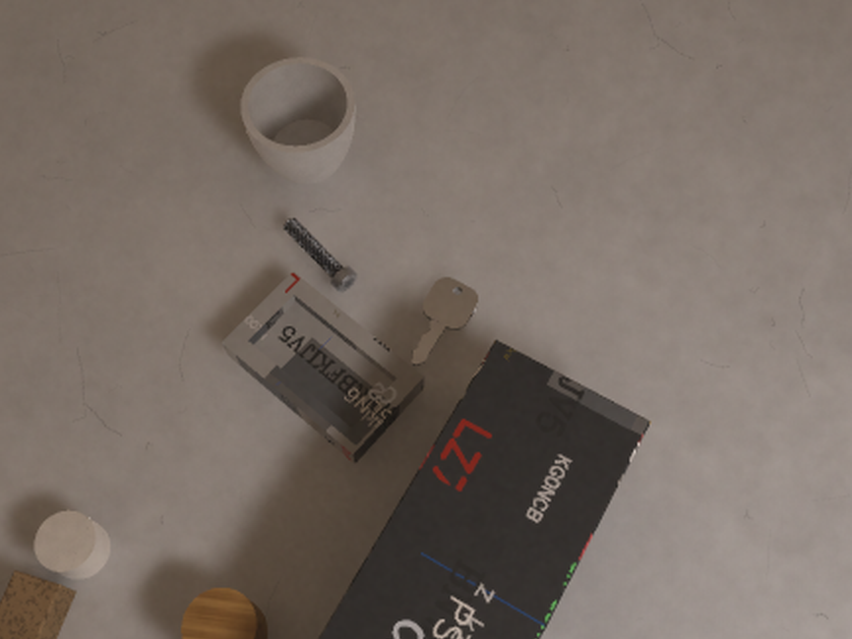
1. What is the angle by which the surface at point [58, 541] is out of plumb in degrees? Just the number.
90
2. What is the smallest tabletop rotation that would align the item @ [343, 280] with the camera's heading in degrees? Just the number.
44
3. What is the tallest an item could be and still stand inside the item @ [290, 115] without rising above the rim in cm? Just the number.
3.7
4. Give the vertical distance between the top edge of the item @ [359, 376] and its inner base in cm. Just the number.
0.8
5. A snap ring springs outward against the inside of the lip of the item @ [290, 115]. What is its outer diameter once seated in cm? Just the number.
4.7
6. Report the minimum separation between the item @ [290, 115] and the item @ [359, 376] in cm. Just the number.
5.1
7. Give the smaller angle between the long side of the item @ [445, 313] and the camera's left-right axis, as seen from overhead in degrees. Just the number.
60
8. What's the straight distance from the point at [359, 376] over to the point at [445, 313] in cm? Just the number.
5.2
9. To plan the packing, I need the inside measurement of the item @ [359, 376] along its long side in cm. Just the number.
6.3
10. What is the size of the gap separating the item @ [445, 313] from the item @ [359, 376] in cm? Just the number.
0.5
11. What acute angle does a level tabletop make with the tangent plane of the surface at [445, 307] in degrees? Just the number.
0
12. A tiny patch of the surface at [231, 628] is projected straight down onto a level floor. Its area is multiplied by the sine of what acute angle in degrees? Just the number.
90
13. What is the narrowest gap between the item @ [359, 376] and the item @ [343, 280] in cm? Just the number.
0.9
